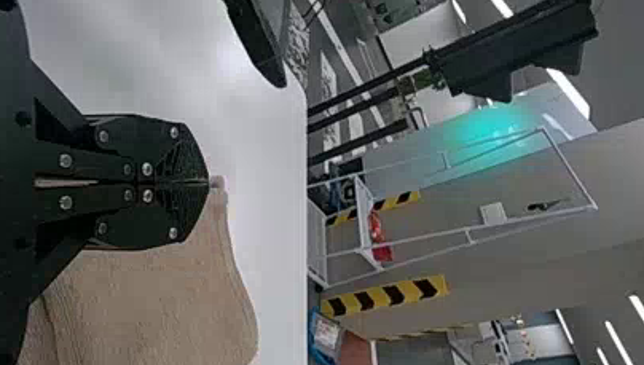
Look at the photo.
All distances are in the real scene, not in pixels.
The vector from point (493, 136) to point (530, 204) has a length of 59 centimetres.
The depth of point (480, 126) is 239 centimetres.
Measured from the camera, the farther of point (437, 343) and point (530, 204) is point (437, 343).
